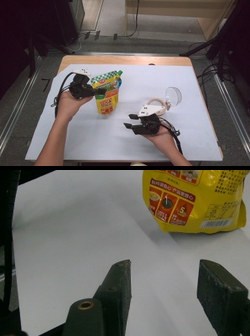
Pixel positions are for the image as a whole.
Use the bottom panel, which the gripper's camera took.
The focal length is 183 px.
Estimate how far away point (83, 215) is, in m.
0.28
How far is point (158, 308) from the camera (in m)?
0.17
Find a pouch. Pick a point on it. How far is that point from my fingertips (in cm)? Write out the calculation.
Where the fingertips would meet: at (164, 276), depth ~ 11.2 cm
Pouch: at (195, 199), depth ~ 17.8 cm
Forward = object depth - fingertip depth = 17.8 - 11.2 = 6.6 cm
Right of the fingertips ~ 3.5 cm
Down from the fingertips ~ -7.1 cm
Straight-line distance = sqrt(forward**2 + right**2 + down**2) = sqrt(6.6**2 + 3.5**2 + (-7.1)**2) = 10.3 cm
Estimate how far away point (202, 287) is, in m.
0.10
